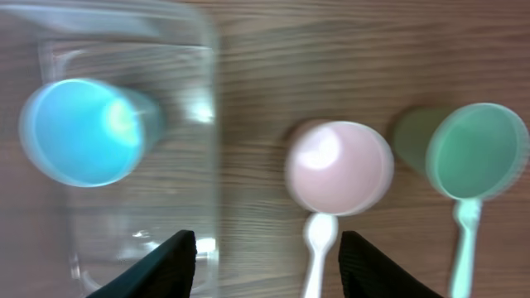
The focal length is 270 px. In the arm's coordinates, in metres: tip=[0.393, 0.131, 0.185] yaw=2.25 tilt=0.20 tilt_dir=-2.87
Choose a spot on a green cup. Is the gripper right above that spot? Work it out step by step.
Green cup: at (475, 151)
Going straight down, the gripper lands at: (248, 137)
Offset right in the picture ≈ 0.198 m
Offset up in the picture ≈ -0.001 m
Picture right, in the arm's axes = (cos(yaw), sin(yaw)) = (cos(2.25), sin(2.25)) = (-0.628, 0.778)
Picture up, in the arm's axes = (-sin(yaw), cos(yaw)) = (-0.778, -0.628)
Move = offset right × picture right + offset up × picture up = 0.198 × (-0.628, 0.778) + (-0.001) × (-0.778, -0.628) = (-0.124, 0.155) m
New position = tip + move = (0.393, 0.131) + (-0.124, 0.155) = (0.269, 0.286) m
Length of the move = √((-0.124)² + 0.155²) = 0.198 m
Lined up (within 0.02 m)? 0.198 ≥ 0.02, so no
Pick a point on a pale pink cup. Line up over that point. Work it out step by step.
Pale pink cup: at (339, 168)
Going straight down, the gripper lands at: (248, 137)
Offset right in the picture ≈ 0.076 m
Offset up in the picture ≈ -0.015 m
Picture right, in the arm's axes = (cos(yaw), sin(yaw)) = (cos(2.25), sin(2.25)) = (-0.628, 0.778)
Picture up, in the arm's axes = (-sin(yaw), cos(yaw)) = (-0.778, -0.628)
Move = offset right × picture right + offset up × picture up = 0.076 × (-0.628, 0.778) + (-0.015) × (-0.778, -0.628) = (-0.036, 0.069) m
New position = tip + move = (0.393, 0.131) + (-0.036, 0.069) = (0.357, 0.200) m
Length of the move = √((-0.036)² + 0.069²) = 0.078 m
Lined up already (within 0.02 m)? 0.078 ≥ 0.02, so no
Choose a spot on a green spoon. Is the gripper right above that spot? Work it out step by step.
Green spoon: at (464, 240)
Going straight down, the gripper lands at: (248, 137)
Offset right in the picture ≈ 0.250 m
Offset up in the picture ≈ -0.121 m
Picture right, in the arm's axes = (cos(yaw), sin(yaw)) = (cos(2.25), sin(2.25)) = (-0.628, 0.778)
Picture up, in the arm's axes = (-sin(yaw), cos(yaw)) = (-0.778, -0.628)
Move = offset right × picture right + offset up × picture up = 0.250 × (-0.628, 0.778) + (-0.121) × (-0.778, -0.628) = (-0.063, 0.270) m
New position = tip + move = (0.393, 0.131) + (-0.063, 0.270) = (0.330, 0.401) m
Length of the move = √((-0.063)² + 0.270²) = 0.277 m
Lined up (within 0.02 m)? 0.277 ≥ 0.02, so no
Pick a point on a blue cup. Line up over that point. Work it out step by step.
Blue cup: at (83, 131)
Going straight down, the gripper lands at: (248, 137)
Offset right in the picture ≈ -0.140 m
Offset up in the picture ≈ 0.016 m
Picture right, in the arm's axes = (cos(yaw), sin(yaw)) = (cos(2.25), sin(2.25)) = (-0.628, 0.778)
Picture up, in the arm's axes = (-sin(yaw), cos(yaw)) = (-0.778, -0.628)
Move = offset right × picture right + offset up × picture up = -0.140 × (-0.628, 0.778) + 0.016 × (-0.778, -0.628) = (0.075, -0.119) m
New position = tip + move = (0.393, 0.131) + (0.075, -0.119) = (0.468, 0.012) m
Length of the move = √(0.075² + (-0.119)²) = 0.141 m
Lined up already (within 0.02 m)? 0.141 ≥ 0.02, so no
